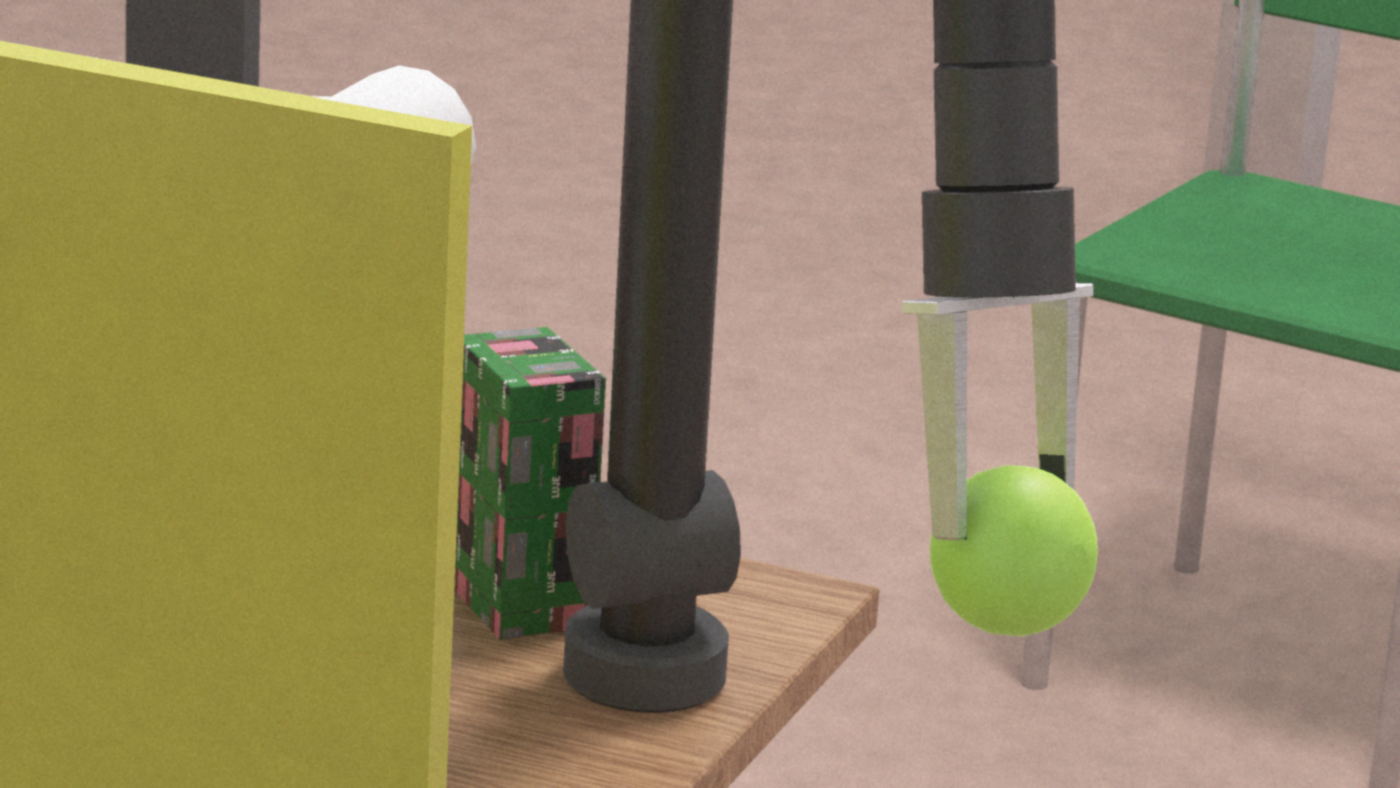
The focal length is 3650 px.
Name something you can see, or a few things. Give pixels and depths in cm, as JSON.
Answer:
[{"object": "box", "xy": [523, 476], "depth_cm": 216.9}]

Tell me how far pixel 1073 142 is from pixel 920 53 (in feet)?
1.670

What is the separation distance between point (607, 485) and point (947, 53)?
19.45 inches

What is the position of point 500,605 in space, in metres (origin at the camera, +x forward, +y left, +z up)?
(2.194, 0.120, -0.127)

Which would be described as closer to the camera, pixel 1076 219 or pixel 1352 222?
pixel 1352 222

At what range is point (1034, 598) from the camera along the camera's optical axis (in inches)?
66.68

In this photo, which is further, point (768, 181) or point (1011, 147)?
point (768, 181)

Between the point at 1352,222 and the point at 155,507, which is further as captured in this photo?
the point at 1352,222

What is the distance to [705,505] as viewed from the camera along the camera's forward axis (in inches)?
83.00

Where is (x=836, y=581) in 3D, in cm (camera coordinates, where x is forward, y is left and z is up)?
(231.6, -8.7, -11.9)

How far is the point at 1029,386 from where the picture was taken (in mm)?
4564

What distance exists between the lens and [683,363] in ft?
6.778

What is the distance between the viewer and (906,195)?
5.277 m

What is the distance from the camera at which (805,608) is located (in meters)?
2.273

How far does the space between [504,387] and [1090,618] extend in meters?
1.849

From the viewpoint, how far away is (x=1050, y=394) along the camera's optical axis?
1.755 m

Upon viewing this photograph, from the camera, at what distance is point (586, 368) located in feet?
7.152

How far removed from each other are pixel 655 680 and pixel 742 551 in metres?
1.911
